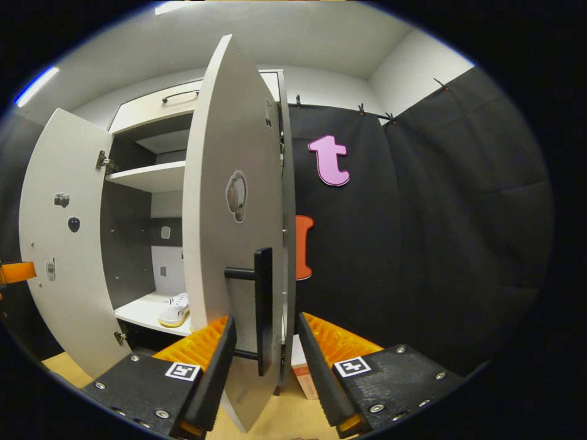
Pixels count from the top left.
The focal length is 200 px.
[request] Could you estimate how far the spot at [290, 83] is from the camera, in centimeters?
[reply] about 135.5 cm
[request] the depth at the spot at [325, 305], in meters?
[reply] about 0.812 m
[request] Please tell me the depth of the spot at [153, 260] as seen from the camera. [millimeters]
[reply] about 590 mm
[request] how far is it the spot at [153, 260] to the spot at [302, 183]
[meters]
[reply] about 0.729 m
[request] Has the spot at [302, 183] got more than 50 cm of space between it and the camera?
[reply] yes
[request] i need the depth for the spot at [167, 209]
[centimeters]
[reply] about 61.1 cm
